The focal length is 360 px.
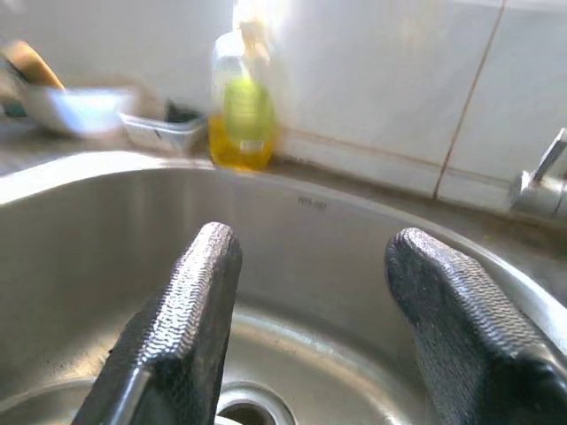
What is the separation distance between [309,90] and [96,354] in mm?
364

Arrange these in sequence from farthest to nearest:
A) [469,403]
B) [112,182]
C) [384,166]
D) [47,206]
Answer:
[384,166], [112,182], [47,206], [469,403]

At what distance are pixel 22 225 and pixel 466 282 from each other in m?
0.335

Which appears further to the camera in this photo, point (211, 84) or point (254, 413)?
point (211, 84)

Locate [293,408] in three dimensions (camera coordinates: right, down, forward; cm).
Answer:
(1.0, 20.9, 37.3)

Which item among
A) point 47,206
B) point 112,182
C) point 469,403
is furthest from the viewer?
point 112,182

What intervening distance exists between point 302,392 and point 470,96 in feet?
1.136

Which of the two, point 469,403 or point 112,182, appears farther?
point 112,182

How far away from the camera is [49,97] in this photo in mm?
374

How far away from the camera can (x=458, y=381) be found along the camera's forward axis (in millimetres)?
65

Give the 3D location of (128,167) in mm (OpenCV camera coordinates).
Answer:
(-157, -41, 361)

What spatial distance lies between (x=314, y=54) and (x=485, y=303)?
1.175 ft

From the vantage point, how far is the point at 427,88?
0.349m

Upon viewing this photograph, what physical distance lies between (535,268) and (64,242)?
0.408 meters

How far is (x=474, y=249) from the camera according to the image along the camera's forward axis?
30.5 centimetres

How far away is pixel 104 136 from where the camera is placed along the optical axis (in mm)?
416

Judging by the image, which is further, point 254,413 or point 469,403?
point 254,413

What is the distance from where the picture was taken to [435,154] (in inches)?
14.54

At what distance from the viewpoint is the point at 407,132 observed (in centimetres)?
37.1

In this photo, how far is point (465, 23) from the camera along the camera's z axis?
0.319m

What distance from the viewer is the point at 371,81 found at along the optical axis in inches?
14.36

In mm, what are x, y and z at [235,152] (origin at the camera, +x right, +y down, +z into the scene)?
(-52, -59, 380)

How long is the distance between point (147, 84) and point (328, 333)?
1.261 feet
